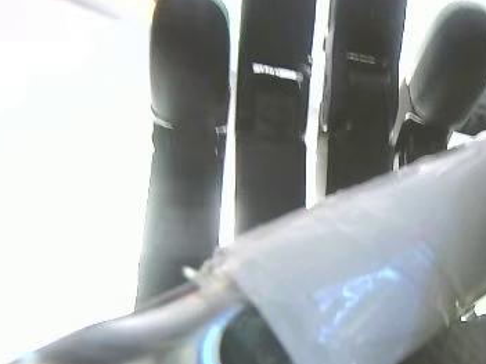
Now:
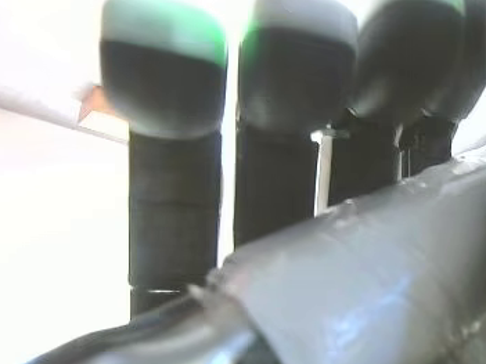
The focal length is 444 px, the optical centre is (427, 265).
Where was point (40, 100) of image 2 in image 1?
out of view
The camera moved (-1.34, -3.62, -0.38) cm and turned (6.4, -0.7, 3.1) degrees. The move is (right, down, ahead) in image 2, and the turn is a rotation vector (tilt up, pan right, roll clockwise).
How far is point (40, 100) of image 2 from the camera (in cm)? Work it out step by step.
Same point in image 1: out of view, so can't triangulate
Depth ≈ 22.8 cm
